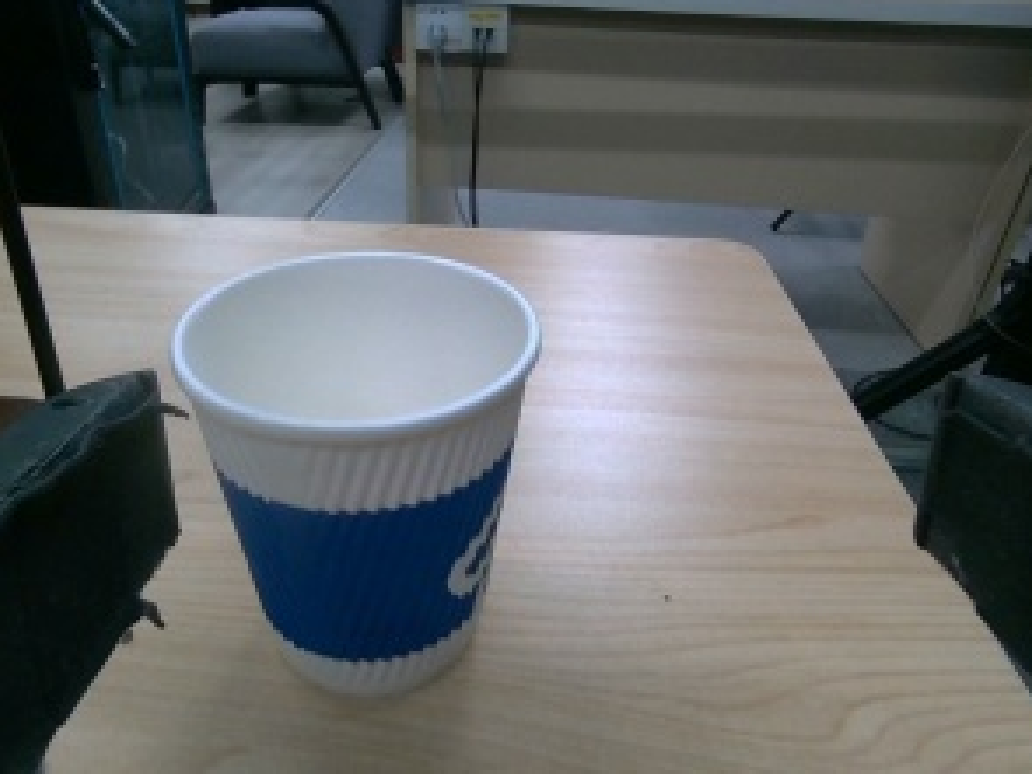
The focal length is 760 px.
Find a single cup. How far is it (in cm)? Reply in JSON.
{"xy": [358, 460], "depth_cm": 14.0}
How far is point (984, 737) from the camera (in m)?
0.185
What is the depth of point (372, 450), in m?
0.139
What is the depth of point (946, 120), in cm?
141.0
